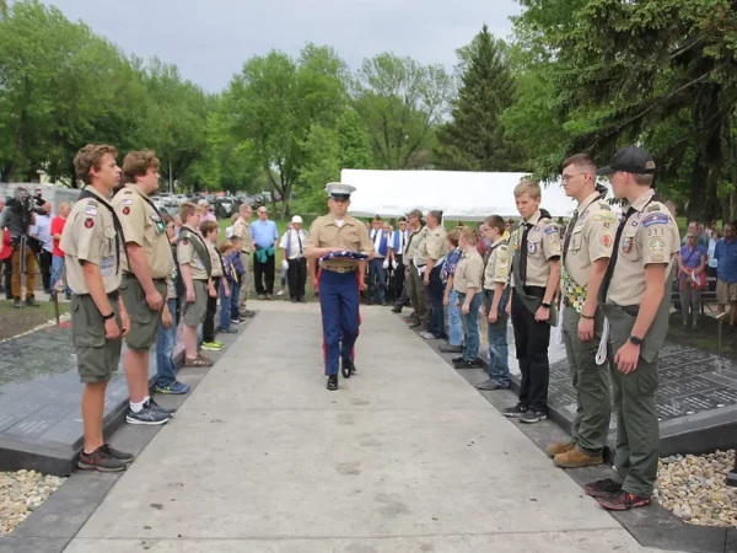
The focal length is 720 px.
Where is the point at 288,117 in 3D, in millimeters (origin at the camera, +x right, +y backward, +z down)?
(-6625, -58969, -13098)

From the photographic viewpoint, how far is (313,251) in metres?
7.02

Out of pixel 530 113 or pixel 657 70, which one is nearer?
pixel 657 70

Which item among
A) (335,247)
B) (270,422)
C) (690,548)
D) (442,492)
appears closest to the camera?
(690,548)

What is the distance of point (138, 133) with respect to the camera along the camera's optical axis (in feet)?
173

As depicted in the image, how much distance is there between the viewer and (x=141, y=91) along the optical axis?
5425cm

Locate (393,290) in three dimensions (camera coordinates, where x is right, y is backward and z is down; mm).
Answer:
(559, -15898, 314)

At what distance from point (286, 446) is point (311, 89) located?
184 feet

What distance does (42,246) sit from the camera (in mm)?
14070

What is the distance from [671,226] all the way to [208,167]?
74.1 m

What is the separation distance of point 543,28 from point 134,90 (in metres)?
38.6

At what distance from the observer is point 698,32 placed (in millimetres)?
7777

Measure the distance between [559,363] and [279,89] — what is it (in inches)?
2157

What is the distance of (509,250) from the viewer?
631 cm

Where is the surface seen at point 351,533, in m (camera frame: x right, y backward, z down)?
(-0.09, -3.75, 1.35)

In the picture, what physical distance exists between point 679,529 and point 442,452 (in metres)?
1.74

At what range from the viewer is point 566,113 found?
9398 millimetres

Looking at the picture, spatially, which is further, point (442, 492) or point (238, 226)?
point (238, 226)

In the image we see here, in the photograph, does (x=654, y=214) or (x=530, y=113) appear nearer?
(x=654, y=214)

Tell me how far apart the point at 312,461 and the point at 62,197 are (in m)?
24.4

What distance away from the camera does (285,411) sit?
621cm

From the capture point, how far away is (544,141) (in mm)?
25516

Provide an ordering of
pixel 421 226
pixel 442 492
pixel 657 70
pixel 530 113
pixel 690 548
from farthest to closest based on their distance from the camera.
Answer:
pixel 530 113 → pixel 421 226 → pixel 657 70 → pixel 442 492 → pixel 690 548
